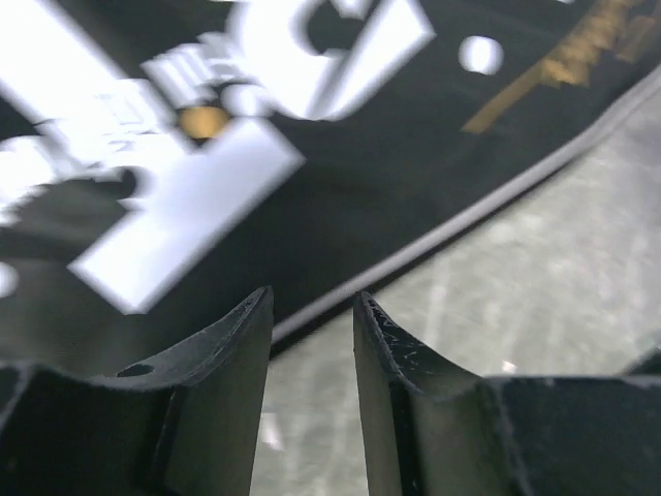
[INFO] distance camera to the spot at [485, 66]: 19 cm
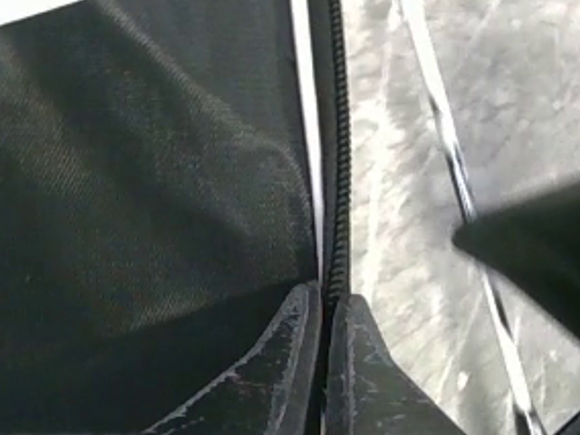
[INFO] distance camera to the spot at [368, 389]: 10 cm
